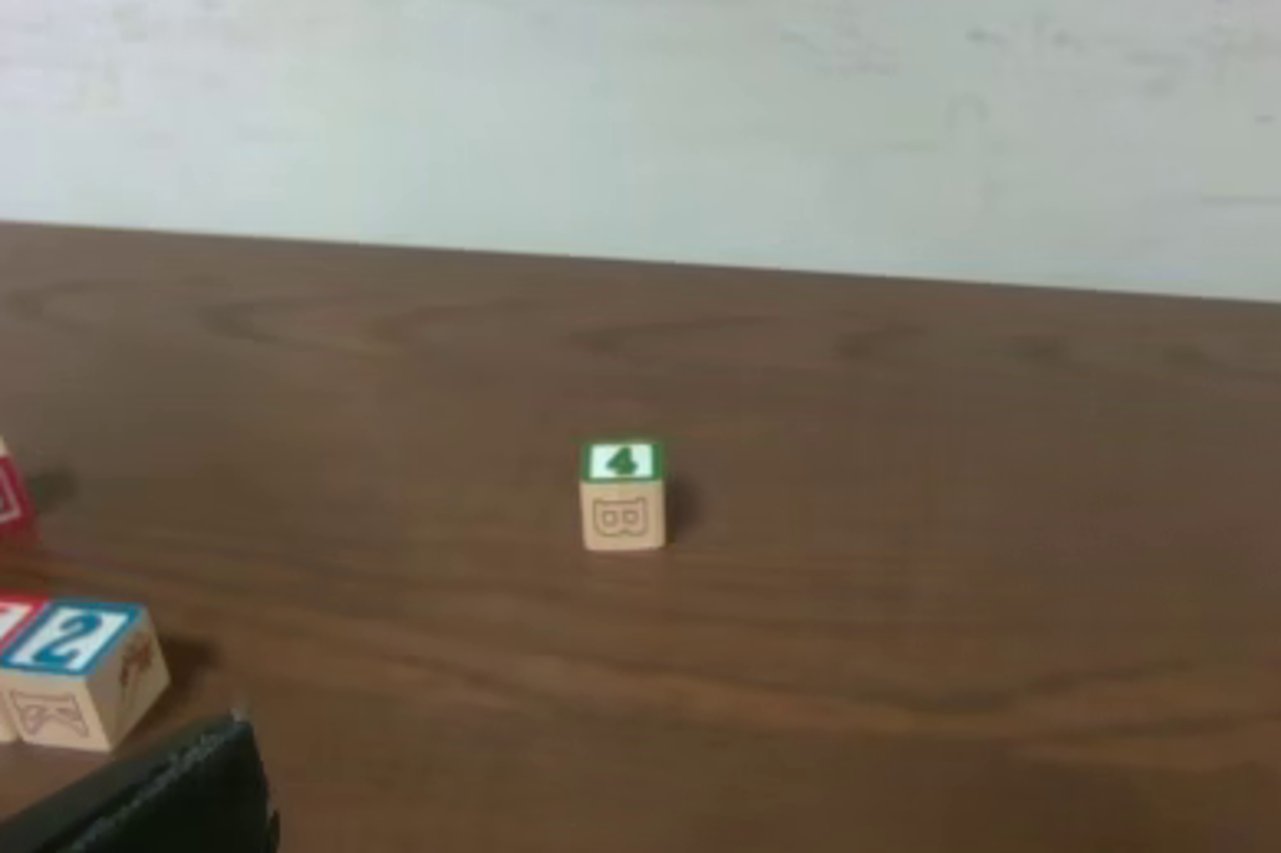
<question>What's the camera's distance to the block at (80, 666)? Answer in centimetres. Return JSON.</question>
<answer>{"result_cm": 29.2}</answer>
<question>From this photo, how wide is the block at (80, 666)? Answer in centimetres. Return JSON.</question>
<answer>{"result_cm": 4.8}</answer>
